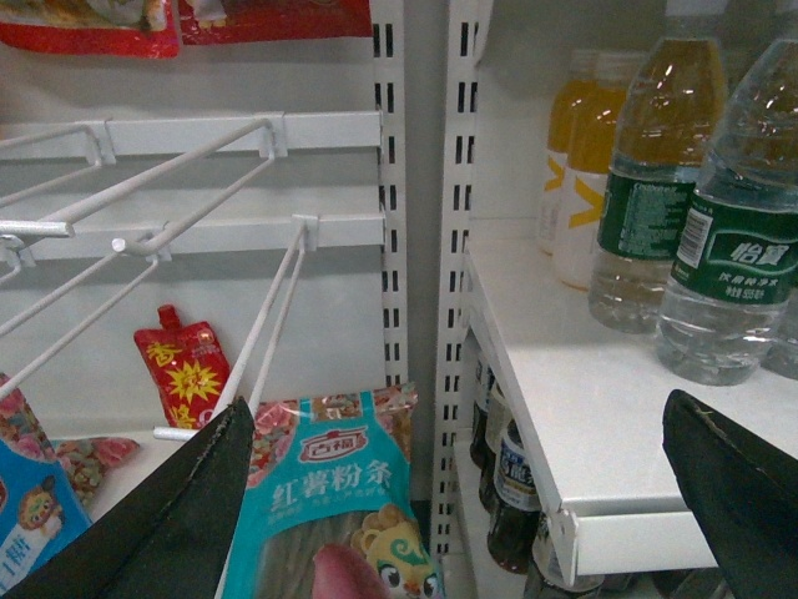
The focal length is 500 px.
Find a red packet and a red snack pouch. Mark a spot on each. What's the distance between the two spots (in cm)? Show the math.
Red packet: at (208, 21), depth ≈ 38.4 cm
Red snack pouch: at (183, 358), depth ≈ 56.2 cm
Offset in the image plane ≈ 29.5 cm
Depth offset = 56.2 - 38.4 = 17.8 cm
Straight-line distance = sqrt(offset in the image plane^2 + depth offset^2) = sqrt(29.5^2 + 17.8^2) = 34.5 cm
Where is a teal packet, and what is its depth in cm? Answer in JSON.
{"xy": [43, 517], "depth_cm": 35.4}
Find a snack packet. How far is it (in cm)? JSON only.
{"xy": [326, 517], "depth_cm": 46.0}
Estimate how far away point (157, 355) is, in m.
0.553
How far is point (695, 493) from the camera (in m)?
0.091
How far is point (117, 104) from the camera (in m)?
0.432
